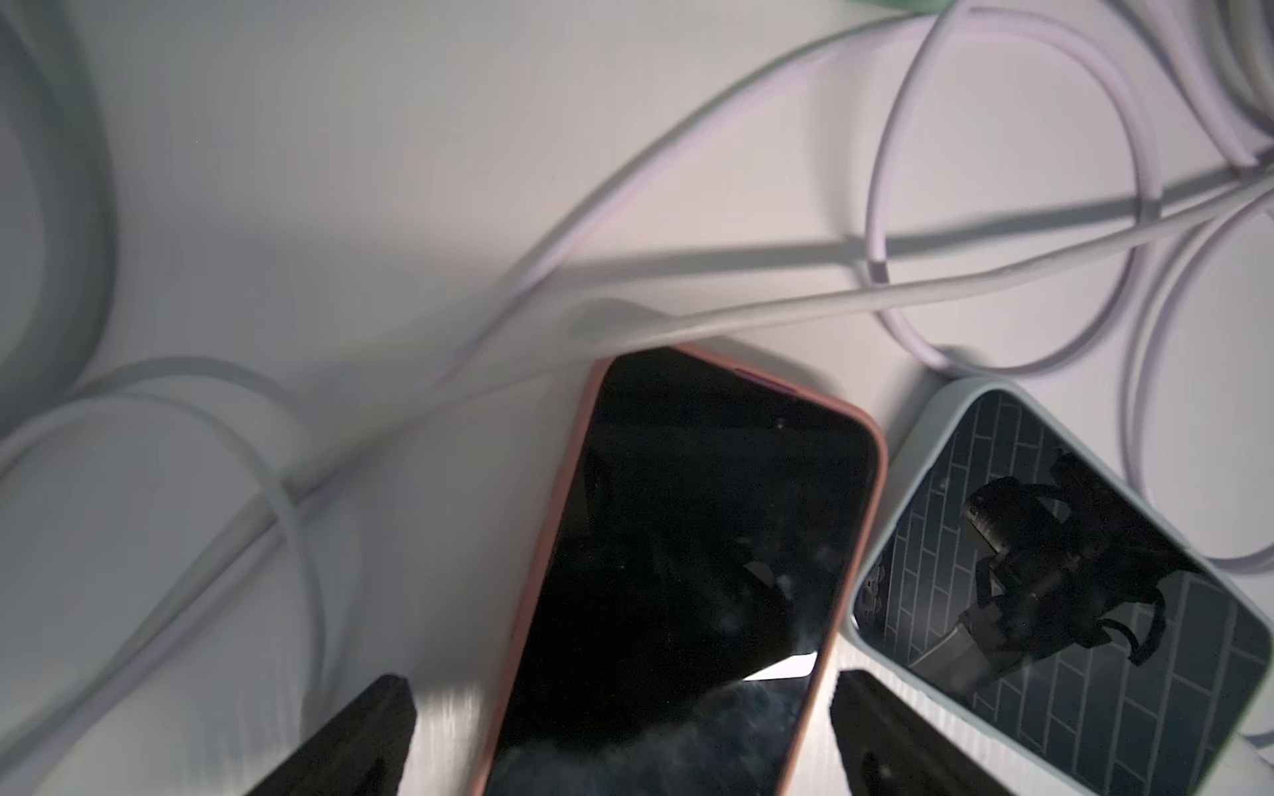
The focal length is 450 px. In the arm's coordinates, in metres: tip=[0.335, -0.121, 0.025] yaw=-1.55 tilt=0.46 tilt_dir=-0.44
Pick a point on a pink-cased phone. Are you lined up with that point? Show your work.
Pink-cased phone: at (690, 550)
Spot straight below the gripper: (625, 658)
Error right in the image: about 0.014 m
Error up in the image: about 0.021 m
Image right, in the arm's axes = (cos(yaw), sin(yaw)) = (cos(-1.55), sin(-1.55)) = (0.021, -1.000)
Image up, in the arm's axes = (-sin(yaw), cos(yaw)) = (1.000, 0.021)
Move = error right * image right + error up * image up = 0.014 * (0.021, -1.000) + 0.021 * (1.000, 0.021) = (0.021, -0.014) m
New position = tip + move = (0.335, -0.121) + (0.021, -0.014) = (0.356, -0.135) m
Distance to move = sqrt(0.021^2 + (-0.014)^2) = 0.025 m
Lined up (within 0.02 m)? 0.025 >= 0.02, so no
